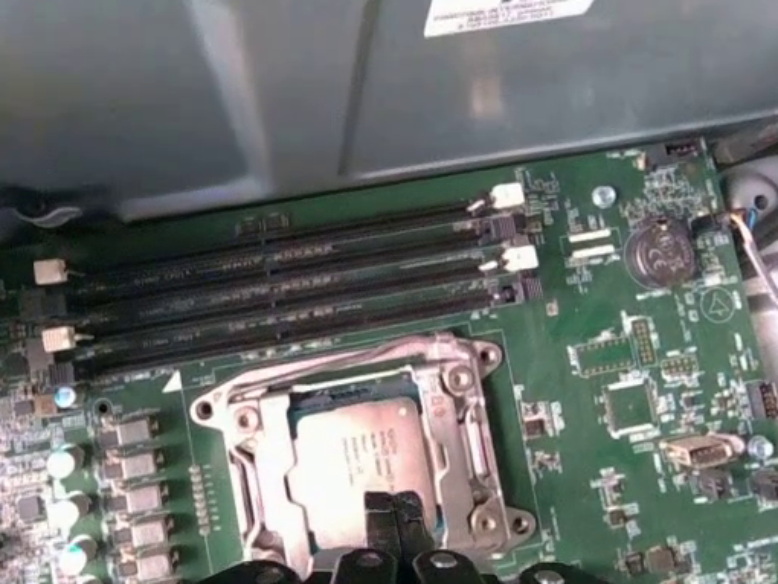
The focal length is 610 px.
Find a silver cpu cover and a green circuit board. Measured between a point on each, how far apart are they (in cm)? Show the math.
Silver cpu cover: pixel (325, 429), depth ≈ 18.8 cm
Green circuit board: pixel (630, 359), depth ≈ 20.6 cm
Difference in the image plane ≈ 10.5 cm
Depth difference = 20.6 - 18.8 = 1.8 cm
Distance = sqrt(difference in the image plane^2 + depth difference^2) = sqrt(10.5^2 + 1.8^2) = 10.7 cm
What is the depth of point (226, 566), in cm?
19.0
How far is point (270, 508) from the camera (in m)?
0.187
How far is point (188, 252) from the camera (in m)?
0.198
